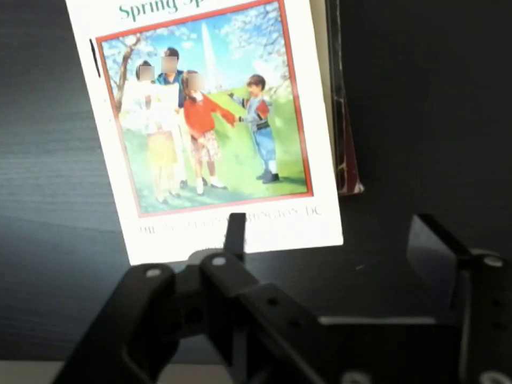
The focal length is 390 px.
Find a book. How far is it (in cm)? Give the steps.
Location: (201, 65)
Opposite edges: (99, 136), (325, 105)
Span in the image = √((325 - 99)² + (136 - 105)²) = 228 px
True span ≈ 14.2 cm
Depth = focal length × true span / span in the image = 390 × 14.2 / 228 = 24.3 cm
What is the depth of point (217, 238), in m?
0.255
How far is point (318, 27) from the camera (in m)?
0.219
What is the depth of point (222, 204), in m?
0.247
